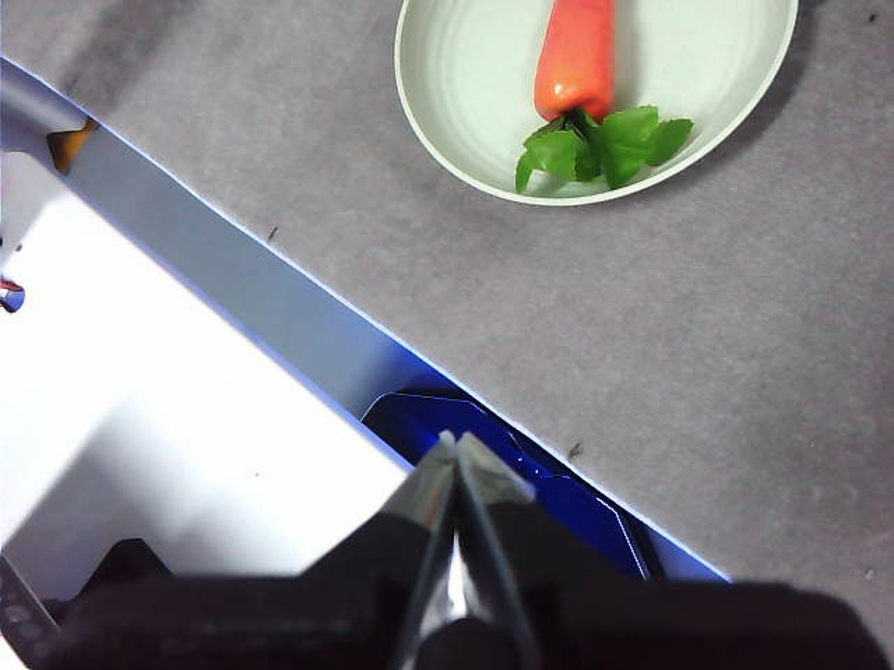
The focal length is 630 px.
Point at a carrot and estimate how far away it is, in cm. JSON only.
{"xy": [577, 57], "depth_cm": 29.8}
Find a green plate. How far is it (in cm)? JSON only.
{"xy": [460, 69], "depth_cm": 36.8}
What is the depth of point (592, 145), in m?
0.303
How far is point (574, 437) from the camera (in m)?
0.306
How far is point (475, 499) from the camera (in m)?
0.103
